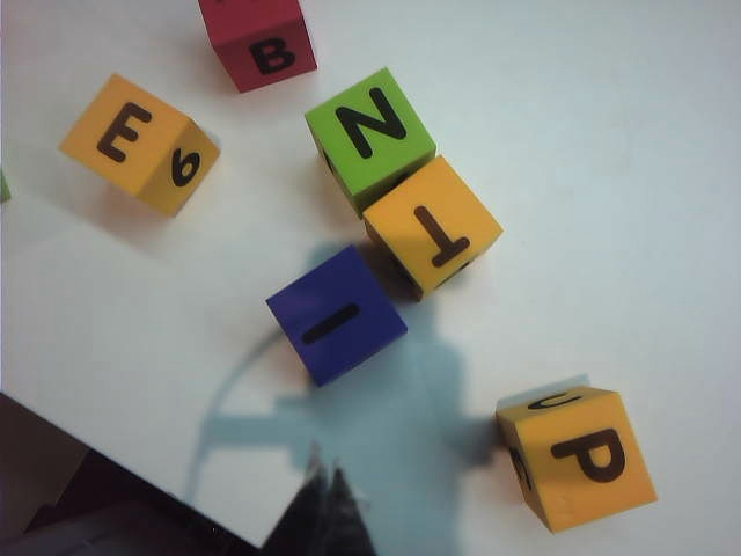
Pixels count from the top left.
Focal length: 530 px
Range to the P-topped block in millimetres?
About 240 mm from the camera.

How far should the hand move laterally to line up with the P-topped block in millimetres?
For the P-topped block: 97 mm to the right.

